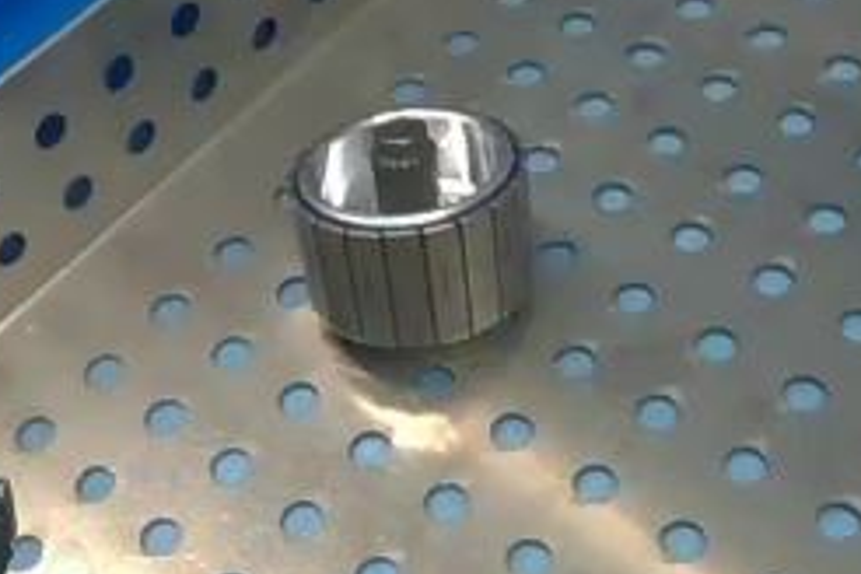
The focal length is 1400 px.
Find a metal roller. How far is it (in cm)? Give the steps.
Pixel: (414, 225)
Edges: (398, 114), (427, 344)
Apparent size = √((427 − 398)² + (344 − 114)²) = 232 px
True size ≈ 3.9 cm
Depth = focal length × true size / apparent size = 1400 × 3.9 / 232 = 23.5 cm
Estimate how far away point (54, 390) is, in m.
0.247
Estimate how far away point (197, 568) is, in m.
0.223
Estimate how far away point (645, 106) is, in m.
0.268
